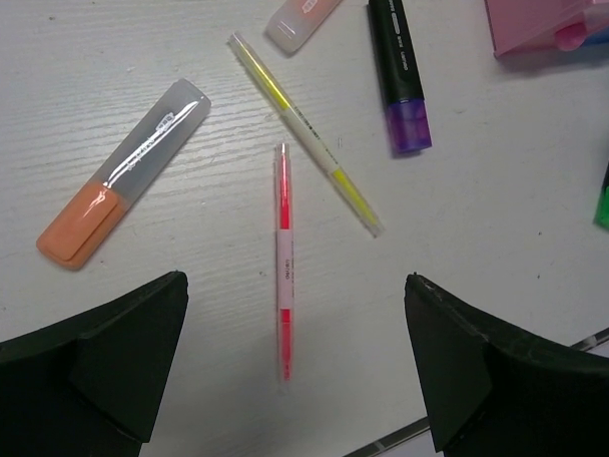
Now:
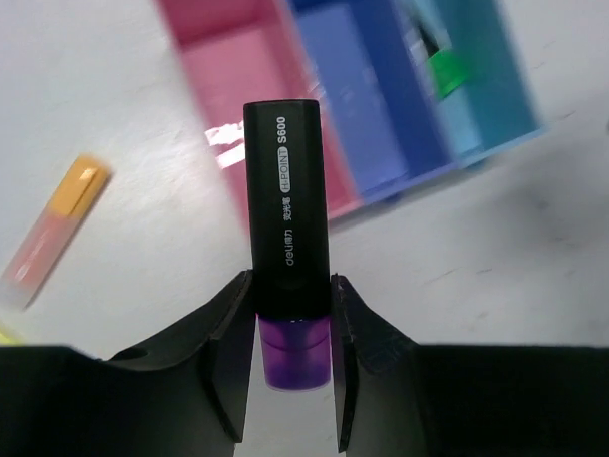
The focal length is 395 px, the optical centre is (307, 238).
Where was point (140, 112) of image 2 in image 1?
out of view
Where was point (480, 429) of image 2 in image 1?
on the gripper
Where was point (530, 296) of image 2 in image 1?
out of view
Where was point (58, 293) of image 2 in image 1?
[327, 46]
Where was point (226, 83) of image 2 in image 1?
out of view
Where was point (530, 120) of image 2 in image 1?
out of view
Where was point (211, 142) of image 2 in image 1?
out of view
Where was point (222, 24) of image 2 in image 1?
out of view
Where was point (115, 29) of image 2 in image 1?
out of view
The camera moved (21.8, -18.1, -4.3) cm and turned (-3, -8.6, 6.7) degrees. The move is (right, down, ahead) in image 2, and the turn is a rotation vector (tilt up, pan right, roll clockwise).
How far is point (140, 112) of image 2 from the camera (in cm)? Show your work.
Same point in image 1: out of view, so can't triangulate
Estimated depth ≈ 29.3 cm
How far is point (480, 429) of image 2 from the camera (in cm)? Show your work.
Same point in image 1: it moves with the camera, so can't triangulate
Estimated depth ≈ 3.1 cm
